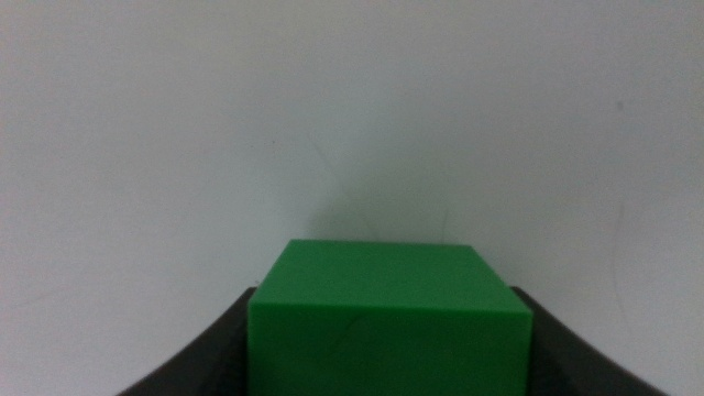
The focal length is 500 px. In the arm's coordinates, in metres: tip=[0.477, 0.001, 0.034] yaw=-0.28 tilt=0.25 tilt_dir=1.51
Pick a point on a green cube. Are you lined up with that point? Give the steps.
Green cube: at (385, 319)
Spot straight below the gripper: (379, 329)
Offset right in the picture ~ 0.001 m
Offset up in the picture ~ 0.011 m
Picture right, in the arm's axes = (cos(yaw), sin(yaw)) = (cos(-0.28), sin(-0.28)) = (0.961, -0.276)
Picture up, in the arm's axes = (-sin(yaw), cos(yaw)) = (0.276, 0.961)
Move = offset right * picture right + offset up * picture up = 0.001 * (0.961, -0.276) + 0.011 * (0.276, 0.961) = (0.004, 0.010) m
Target = tip + move = (0.477, 0.001) + (0.004, 0.010) = (0.481, 0.011) m
Length of the move = sqrt(0.004**2 + 0.010**2) = 0.011 m
Lined up (within 0.02 m)? 0.011 < 0.02, so yes
